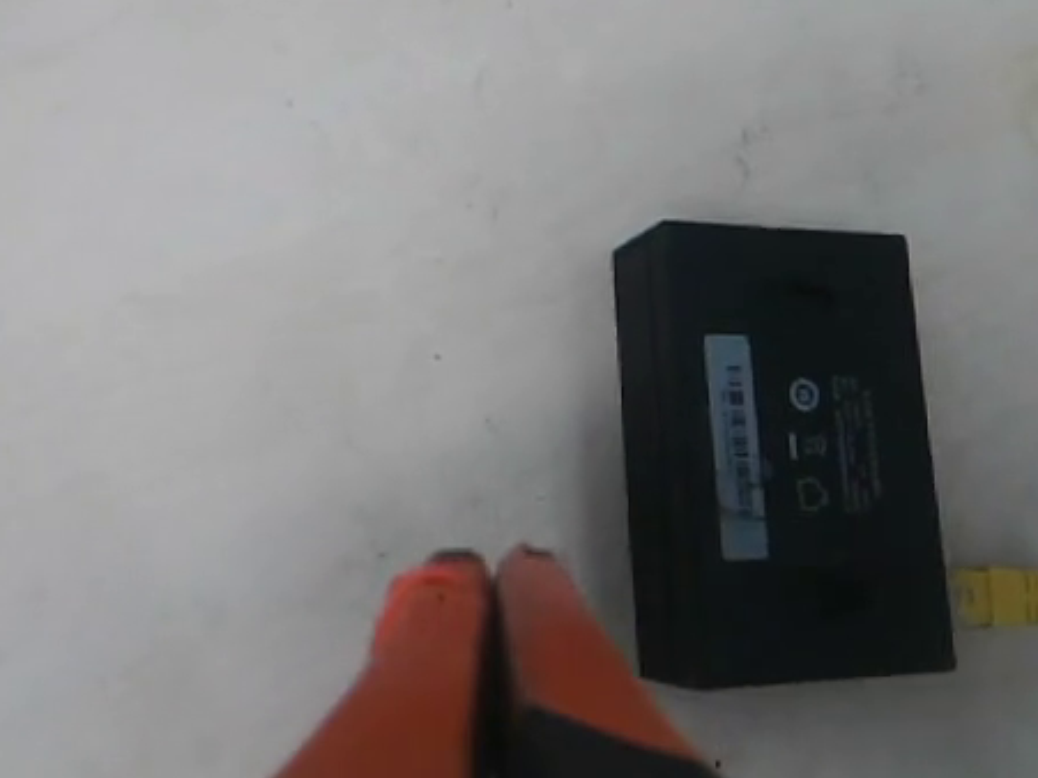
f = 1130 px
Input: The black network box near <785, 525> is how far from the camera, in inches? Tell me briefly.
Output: Looks like 7.9 in.
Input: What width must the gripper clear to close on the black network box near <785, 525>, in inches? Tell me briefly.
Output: Best guess: 2.2 in.
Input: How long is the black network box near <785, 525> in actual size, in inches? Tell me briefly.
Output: Around 3.2 in, longest side.
